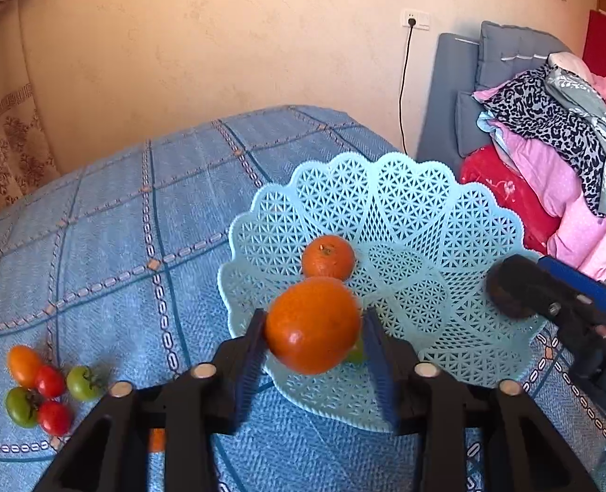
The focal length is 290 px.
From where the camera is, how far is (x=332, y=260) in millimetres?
196

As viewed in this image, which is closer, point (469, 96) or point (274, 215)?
point (274, 215)

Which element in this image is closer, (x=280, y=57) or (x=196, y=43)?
(x=196, y=43)

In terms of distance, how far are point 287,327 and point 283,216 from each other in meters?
0.137

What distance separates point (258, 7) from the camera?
0.725 metres

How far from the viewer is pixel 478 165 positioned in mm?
1135

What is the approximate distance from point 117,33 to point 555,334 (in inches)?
46.96

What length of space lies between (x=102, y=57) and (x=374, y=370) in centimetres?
108.6

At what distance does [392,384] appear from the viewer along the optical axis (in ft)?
0.240

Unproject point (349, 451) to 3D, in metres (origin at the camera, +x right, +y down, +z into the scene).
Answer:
(0.026, 0.123, 0.138)

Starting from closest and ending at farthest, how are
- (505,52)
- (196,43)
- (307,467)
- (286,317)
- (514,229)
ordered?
(286,317), (307,467), (514,229), (196,43), (505,52)

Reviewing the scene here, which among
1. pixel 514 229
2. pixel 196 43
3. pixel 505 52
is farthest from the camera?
pixel 505 52

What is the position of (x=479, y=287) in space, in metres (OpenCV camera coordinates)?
(0.134, 0.032, 0.189)

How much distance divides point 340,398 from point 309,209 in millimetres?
153

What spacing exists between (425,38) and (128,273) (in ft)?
4.806

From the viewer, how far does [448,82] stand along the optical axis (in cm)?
110.4

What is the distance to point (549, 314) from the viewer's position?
8.5 centimetres

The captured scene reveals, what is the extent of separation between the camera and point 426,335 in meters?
0.182

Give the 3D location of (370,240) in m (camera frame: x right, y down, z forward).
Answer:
(0.058, -0.005, 0.246)

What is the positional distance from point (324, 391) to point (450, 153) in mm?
1468

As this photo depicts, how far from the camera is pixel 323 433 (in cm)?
14.8

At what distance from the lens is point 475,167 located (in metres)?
1.143

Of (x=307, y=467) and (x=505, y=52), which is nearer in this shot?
(x=307, y=467)
